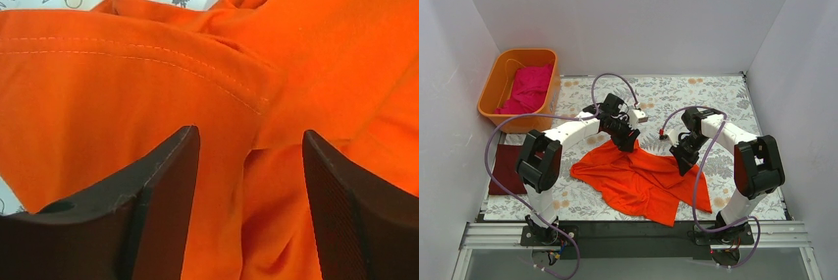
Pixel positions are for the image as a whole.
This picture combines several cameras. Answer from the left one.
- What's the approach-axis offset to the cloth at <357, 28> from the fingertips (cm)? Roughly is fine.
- 6 cm
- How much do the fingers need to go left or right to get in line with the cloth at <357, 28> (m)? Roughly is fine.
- right by 0.05 m
